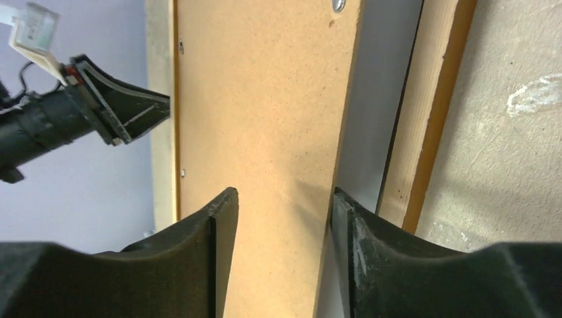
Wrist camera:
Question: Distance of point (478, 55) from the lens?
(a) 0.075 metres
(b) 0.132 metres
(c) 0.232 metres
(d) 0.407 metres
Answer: b

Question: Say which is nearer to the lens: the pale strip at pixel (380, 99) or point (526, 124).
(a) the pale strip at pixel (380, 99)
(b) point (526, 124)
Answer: b

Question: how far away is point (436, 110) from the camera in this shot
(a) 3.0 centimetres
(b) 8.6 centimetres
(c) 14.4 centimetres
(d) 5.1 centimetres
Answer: c

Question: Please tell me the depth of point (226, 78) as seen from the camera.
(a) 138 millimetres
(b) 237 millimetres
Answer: b

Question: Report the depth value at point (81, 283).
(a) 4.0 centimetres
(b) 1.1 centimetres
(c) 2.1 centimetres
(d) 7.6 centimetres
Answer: a

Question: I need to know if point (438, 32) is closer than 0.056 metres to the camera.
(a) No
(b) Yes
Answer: a

